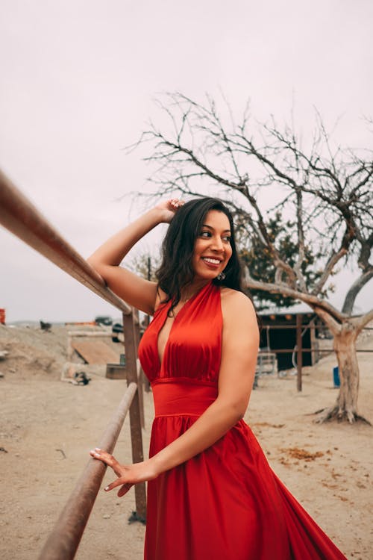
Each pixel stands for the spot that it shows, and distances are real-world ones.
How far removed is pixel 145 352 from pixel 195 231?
464 millimetres

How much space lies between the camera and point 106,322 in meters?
33.9

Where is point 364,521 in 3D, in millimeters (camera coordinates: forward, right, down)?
(3115, 1262, 1712)

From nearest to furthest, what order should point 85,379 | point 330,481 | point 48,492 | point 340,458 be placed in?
point 48,492
point 330,481
point 340,458
point 85,379

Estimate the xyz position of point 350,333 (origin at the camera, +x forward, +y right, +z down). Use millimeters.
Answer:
(6508, 2427, 790)

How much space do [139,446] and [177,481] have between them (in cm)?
119

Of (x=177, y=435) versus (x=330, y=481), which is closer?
(x=177, y=435)

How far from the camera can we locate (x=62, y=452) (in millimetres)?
4051

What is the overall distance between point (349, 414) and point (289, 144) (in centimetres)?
410

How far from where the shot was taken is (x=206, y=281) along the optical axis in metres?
1.65

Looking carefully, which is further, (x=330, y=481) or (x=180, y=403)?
(x=330, y=481)

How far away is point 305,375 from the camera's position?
14633 millimetres

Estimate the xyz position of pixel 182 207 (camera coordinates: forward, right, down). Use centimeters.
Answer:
(166, -2, -27)

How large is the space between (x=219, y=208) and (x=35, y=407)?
15.5ft

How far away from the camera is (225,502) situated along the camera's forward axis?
1.24 metres

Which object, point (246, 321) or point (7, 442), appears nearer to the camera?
point (246, 321)

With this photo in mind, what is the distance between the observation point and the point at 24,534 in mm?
2248

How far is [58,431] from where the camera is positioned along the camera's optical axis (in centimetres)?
487

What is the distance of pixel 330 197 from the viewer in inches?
261

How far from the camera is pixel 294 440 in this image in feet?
18.7

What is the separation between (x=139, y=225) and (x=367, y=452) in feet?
14.7

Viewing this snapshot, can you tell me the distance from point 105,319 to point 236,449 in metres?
34.8

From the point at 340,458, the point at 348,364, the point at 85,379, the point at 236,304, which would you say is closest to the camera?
the point at 236,304
